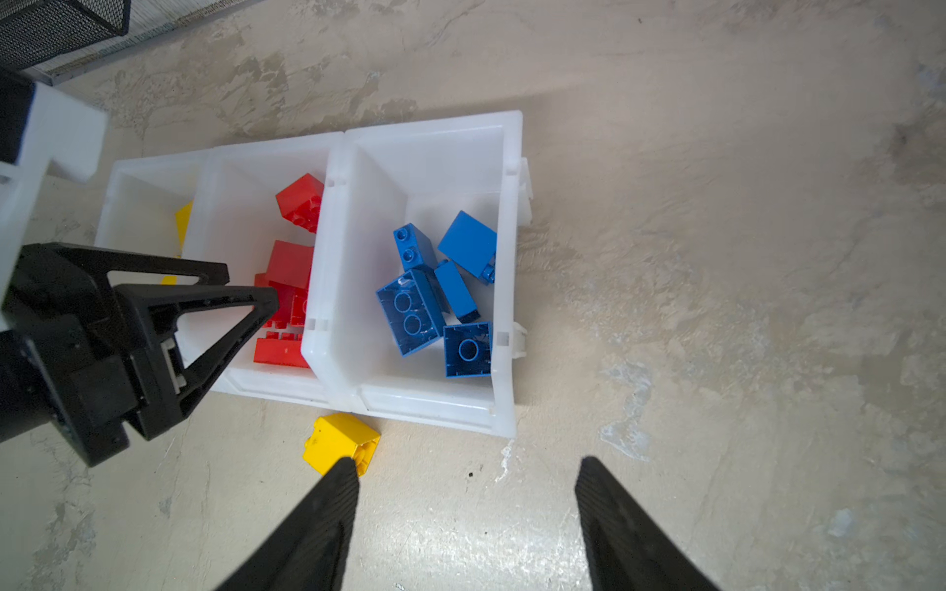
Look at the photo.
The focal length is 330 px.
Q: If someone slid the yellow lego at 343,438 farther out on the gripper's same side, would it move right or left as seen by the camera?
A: left
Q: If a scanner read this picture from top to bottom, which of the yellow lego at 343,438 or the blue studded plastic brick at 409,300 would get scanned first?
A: the blue studded plastic brick
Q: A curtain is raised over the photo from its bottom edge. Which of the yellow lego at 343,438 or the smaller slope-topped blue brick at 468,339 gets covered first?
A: the yellow lego
